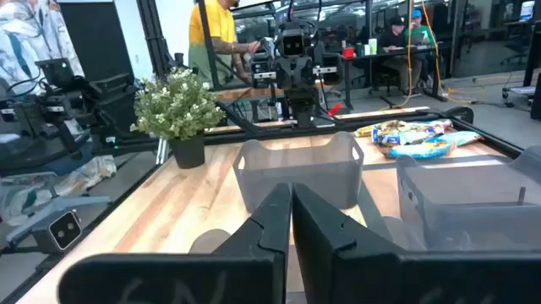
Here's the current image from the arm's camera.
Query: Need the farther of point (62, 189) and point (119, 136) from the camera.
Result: Point (62, 189).
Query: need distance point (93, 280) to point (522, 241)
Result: 1.2 feet.
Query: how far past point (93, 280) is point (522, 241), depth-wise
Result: 0.7 feet.
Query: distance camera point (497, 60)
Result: 14.6 feet.
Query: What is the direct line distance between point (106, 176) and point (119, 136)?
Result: 8.0 feet.
